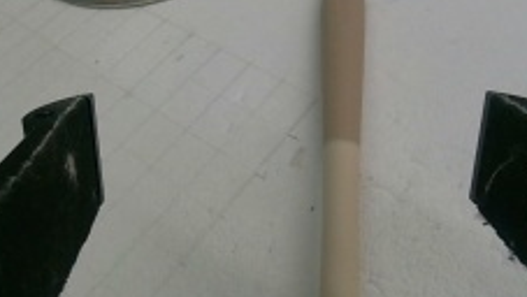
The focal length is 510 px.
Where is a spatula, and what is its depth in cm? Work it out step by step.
Position in the image: (344, 175)
Edge pixels: (323, 173), (360, 174)
Apparent size = √((360 - 323)² + (174 - 173)²) = 37 px
True size ≈ 1.4 cm
Distance = focal length · true size / apparent size = 510 · 1.4 / 37 = 19.3 cm
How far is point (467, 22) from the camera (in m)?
0.252
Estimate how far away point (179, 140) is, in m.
0.227
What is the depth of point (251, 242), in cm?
19.5
